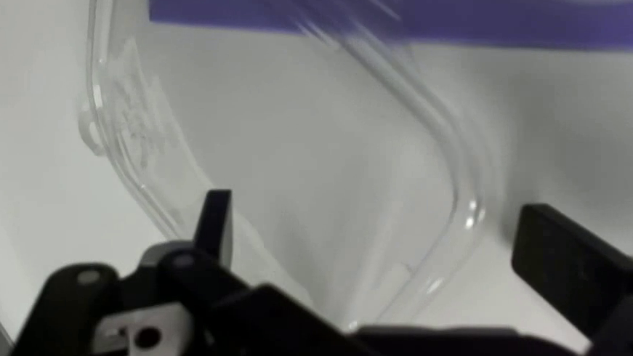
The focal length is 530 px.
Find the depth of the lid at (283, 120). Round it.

The depth is 21 centimeters.

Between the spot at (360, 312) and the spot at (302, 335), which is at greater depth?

That would be the spot at (360, 312).

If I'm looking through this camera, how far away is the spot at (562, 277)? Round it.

It's roughly 14 centimeters from the lens.

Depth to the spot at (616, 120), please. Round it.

Close to 15 centimeters.

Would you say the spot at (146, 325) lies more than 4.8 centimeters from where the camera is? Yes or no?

yes

